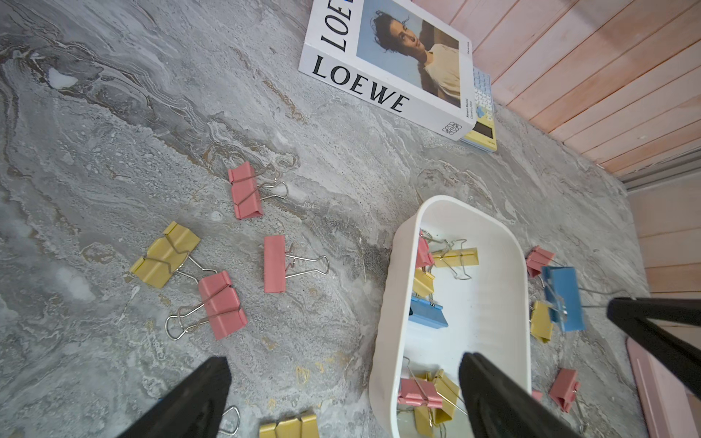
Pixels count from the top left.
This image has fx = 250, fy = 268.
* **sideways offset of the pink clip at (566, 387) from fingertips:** Right: 30.7 centimetres.
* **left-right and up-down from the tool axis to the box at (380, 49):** Right: 5.0 centimetres; up: 13.6 centimetres.
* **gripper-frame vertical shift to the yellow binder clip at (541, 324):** Down: 19.2 centimetres.
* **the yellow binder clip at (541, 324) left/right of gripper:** Right.
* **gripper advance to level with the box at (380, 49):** 33.5 centimetres.
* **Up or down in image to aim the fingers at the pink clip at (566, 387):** Down.
